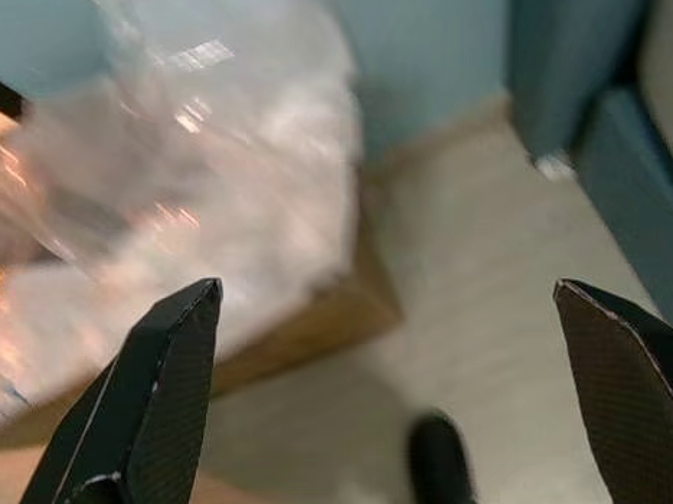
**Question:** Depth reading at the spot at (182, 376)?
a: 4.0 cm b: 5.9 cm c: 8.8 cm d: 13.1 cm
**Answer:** c

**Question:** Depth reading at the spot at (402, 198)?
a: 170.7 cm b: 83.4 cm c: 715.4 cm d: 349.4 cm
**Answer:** b

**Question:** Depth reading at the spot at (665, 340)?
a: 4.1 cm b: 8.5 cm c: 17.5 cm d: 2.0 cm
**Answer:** b

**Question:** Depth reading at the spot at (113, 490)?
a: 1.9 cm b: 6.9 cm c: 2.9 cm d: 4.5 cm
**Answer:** b

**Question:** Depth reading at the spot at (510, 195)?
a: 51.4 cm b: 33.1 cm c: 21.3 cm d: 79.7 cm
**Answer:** d

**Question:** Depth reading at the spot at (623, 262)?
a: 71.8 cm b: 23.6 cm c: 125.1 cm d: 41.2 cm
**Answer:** a

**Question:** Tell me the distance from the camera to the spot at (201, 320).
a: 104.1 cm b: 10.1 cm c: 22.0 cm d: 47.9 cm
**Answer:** b

